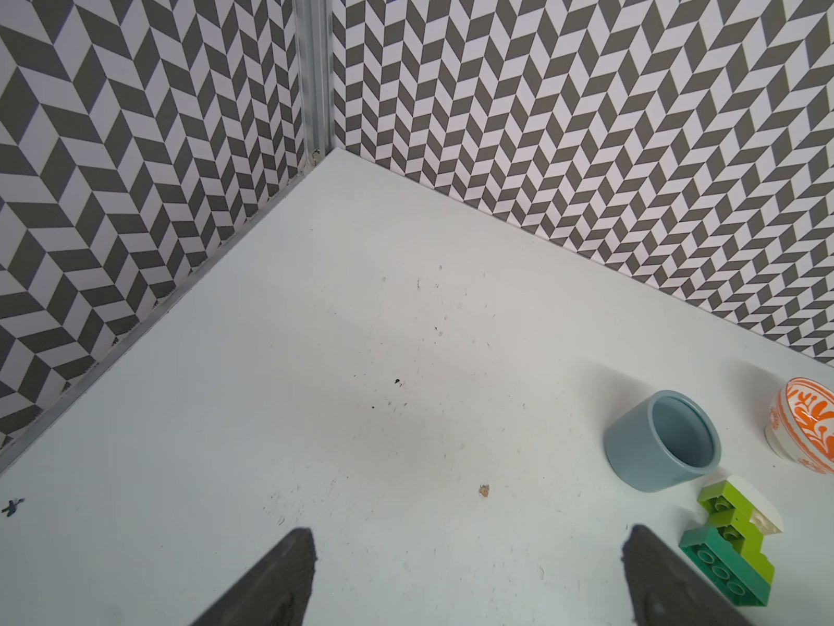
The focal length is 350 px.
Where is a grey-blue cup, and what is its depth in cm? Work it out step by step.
Location: (655, 446)
Opposite edges: (619, 475), (707, 416)
Span in pixels = sqrt((707 - 619)^2 + (475 - 416)^2) = 106 px
Real span: about 9.9 cm
Distance from the camera = focal length * real span / span in pixels = 350 * 9.9 / 106 = 32.7 cm
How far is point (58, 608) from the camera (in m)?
0.215
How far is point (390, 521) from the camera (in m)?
0.286
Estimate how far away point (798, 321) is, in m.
0.556
